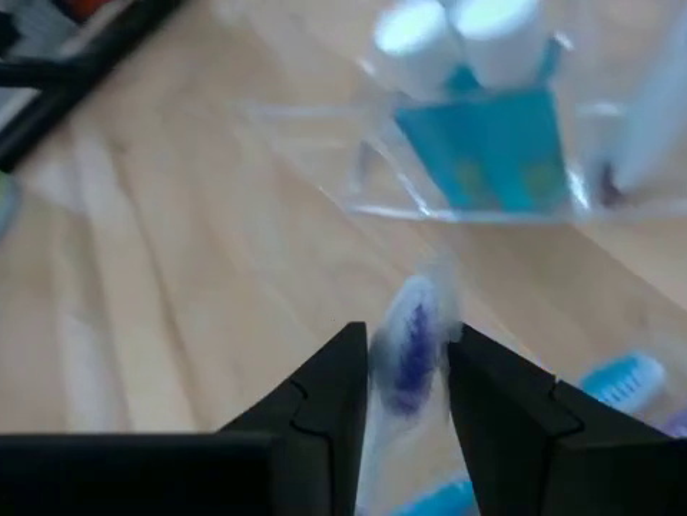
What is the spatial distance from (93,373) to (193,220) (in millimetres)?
114

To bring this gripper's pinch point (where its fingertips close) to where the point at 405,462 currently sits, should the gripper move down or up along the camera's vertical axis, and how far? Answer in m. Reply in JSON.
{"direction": "down", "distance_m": 0.058}

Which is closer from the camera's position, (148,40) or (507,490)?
(507,490)

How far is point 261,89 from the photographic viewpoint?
346 millimetres

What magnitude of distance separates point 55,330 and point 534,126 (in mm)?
341

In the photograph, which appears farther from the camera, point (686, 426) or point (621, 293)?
point (621, 293)

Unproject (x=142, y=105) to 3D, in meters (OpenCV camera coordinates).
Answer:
(-0.186, -0.141, 0.435)

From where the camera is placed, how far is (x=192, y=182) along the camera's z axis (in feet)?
1.102

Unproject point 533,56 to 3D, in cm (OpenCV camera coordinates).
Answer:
(5.6, -6.0, 13.5)

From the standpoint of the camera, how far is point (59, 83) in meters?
0.496

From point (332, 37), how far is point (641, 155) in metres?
0.228

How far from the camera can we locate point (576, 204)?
186 millimetres

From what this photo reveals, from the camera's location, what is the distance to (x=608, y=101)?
0.200 m

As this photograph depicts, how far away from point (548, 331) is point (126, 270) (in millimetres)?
277

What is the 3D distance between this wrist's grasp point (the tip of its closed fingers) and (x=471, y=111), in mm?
86

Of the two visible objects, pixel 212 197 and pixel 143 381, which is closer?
pixel 143 381

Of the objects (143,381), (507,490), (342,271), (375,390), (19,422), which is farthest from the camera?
(19,422)

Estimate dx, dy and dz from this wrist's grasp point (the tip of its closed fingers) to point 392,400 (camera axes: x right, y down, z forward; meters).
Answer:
(-0.003, 0.015, 0.001)

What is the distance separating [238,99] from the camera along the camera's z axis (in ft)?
1.168

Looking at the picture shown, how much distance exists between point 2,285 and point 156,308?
220 millimetres

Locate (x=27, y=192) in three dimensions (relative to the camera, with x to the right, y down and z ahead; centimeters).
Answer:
(-31.9, -6.6, 47.8)

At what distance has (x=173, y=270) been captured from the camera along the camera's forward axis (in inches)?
11.82

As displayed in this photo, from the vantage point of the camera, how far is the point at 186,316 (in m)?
0.274

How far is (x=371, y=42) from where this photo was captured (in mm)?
305

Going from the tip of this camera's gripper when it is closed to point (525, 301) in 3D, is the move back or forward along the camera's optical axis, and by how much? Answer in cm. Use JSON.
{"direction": "forward", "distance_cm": 7.0}

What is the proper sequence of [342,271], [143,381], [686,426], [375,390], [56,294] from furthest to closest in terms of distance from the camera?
[56,294] → [143,381] → [342,271] → [686,426] → [375,390]

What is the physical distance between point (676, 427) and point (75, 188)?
1.532ft
